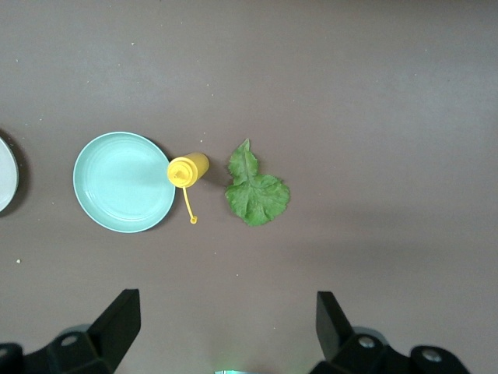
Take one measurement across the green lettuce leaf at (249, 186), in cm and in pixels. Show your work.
Real size ≈ 14.4 cm
Edge pixels: (229, 161), (274, 217)
Size in the image = √((274 - 229)² + (217 - 161)²) = 72 px
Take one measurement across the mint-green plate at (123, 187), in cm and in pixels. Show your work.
Real size ≈ 19.8 cm
Edge pixels: (111, 132), (134, 231)
Size in the image = √((134 - 111)² + (231 - 132)²) = 102 px
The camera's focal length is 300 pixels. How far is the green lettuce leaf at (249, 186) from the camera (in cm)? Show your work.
Distance = focal length · real size / size in the image = 300 · 14.4 / 72 = 60.0 cm
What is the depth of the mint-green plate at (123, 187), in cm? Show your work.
Distance = focal length · real size / size in the image = 300 · 19.8 / 102 = 58.2 cm
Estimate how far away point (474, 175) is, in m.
0.600
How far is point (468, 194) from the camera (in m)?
0.608
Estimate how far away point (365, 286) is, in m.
0.648
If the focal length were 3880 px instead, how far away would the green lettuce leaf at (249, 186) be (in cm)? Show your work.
Distance = focal length · real size / size in the image = 3880 · 14.4 / 72 = 776.0 cm
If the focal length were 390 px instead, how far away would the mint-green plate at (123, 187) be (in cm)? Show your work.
Distance = focal length · real size / size in the image = 390 · 19.8 / 102 = 75.7 cm
